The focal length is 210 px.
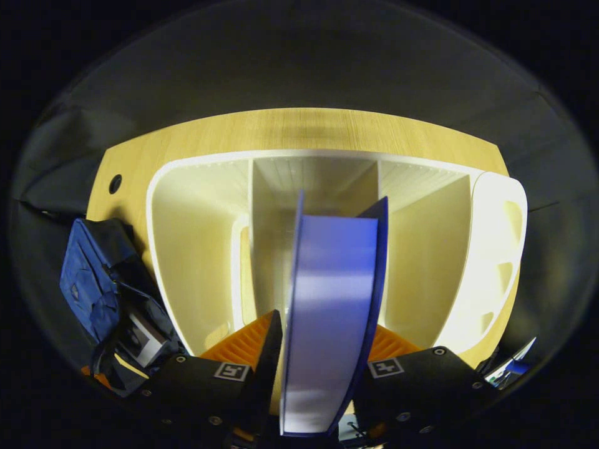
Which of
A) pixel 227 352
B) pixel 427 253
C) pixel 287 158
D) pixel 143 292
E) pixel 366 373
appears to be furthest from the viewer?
pixel 143 292

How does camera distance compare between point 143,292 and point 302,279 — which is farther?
point 143,292

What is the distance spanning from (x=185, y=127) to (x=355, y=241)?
450 millimetres

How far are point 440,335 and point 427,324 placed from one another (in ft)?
0.092

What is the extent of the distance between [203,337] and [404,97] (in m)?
0.500

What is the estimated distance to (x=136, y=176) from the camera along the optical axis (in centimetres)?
32.7

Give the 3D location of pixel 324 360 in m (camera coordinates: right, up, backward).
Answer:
(0.012, -0.076, -0.077)

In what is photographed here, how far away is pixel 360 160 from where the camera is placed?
11.7 centimetres

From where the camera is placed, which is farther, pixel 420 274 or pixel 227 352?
pixel 420 274

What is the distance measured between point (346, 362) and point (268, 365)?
39 mm

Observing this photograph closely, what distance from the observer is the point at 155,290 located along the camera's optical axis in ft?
0.895

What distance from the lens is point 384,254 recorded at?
0.090 meters

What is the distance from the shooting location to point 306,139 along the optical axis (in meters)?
0.325

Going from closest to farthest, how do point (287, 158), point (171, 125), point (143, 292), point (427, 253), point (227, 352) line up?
1. point (227, 352)
2. point (287, 158)
3. point (427, 253)
4. point (143, 292)
5. point (171, 125)

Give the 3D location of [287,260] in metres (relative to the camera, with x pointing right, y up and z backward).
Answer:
(-0.016, -0.058, -0.277)

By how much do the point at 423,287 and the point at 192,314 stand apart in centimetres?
25.5

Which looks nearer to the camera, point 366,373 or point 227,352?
point 366,373

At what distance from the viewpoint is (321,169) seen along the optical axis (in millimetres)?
132

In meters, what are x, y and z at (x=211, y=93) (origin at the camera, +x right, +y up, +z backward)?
(-0.149, 0.254, -0.245)

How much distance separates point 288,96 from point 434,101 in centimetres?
26.1

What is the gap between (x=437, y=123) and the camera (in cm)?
31.4

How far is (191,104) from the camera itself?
27.2cm

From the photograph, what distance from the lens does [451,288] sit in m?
0.131
